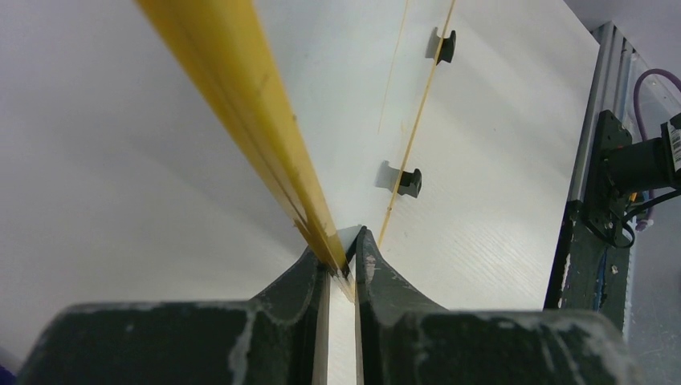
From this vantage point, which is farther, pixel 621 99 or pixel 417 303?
pixel 621 99

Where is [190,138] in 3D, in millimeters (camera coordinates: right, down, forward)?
(-104, -37, 232)

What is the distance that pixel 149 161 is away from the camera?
8.57 inches

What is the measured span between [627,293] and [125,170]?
0.559 m

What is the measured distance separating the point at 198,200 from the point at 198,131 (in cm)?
4.8

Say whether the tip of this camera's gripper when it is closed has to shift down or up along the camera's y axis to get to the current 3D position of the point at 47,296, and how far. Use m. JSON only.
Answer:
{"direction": "down", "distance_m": 0.036}

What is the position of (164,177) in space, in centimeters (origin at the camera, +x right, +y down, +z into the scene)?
(-11.6, -1.0, 22.0)

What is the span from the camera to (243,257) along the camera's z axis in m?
0.232

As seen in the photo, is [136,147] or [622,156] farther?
[622,156]

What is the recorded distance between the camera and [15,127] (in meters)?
0.190

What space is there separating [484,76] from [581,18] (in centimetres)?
37.3

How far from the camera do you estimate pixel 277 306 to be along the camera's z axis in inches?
2.79

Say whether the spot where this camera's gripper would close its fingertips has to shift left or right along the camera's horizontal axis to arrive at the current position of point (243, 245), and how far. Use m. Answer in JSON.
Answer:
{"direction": "left", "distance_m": 0.067}

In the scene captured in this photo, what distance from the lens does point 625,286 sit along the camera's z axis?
0.435m

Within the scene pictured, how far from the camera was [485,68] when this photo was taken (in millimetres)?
398

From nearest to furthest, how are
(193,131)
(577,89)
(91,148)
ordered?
(91,148)
(193,131)
(577,89)

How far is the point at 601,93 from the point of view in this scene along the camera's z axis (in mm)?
514

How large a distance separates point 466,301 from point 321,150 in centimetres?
18.8

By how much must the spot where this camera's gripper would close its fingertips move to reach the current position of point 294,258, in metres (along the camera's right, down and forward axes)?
(-0.035, 0.028, 0.098)

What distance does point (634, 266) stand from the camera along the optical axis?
458 mm

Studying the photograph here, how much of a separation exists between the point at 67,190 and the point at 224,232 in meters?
0.090

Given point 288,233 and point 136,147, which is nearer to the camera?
point 136,147

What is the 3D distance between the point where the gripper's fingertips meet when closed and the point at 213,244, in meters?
0.114

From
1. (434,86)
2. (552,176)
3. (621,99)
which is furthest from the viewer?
(621,99)

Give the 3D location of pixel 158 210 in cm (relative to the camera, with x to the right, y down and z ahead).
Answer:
(-11.6, 1.1, 21.4)

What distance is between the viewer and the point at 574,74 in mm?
494

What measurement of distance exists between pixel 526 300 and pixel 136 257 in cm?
34.8
